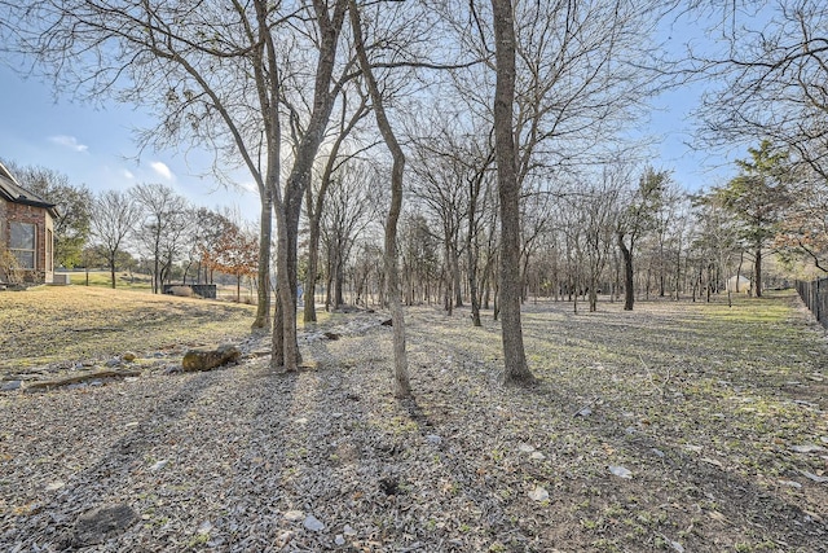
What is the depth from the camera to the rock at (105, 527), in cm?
204.7
